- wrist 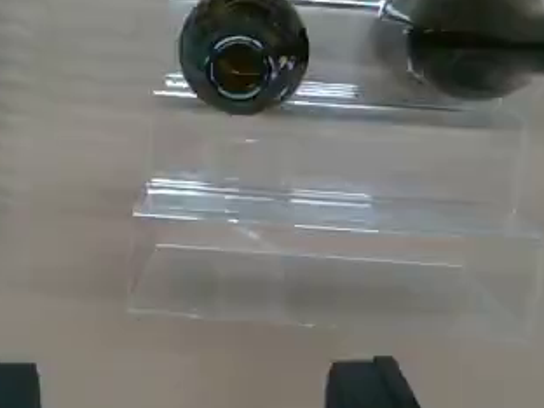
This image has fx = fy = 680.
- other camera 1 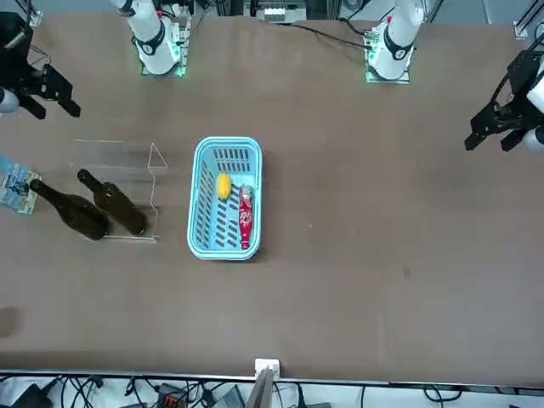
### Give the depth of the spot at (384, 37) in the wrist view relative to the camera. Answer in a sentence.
It's roughly 23.1in from the lens.

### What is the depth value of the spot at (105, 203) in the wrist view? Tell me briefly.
Somewhere near 24.1in.

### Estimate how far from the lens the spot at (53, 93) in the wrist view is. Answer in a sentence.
The spot at (53, 93) in the wrist view sits about 23.2in away.

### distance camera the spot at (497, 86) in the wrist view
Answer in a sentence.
It's about 15.4in away.

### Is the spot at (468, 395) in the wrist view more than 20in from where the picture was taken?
yes

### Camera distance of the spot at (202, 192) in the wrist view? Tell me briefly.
Roughly 24.2in from the viewpoint.

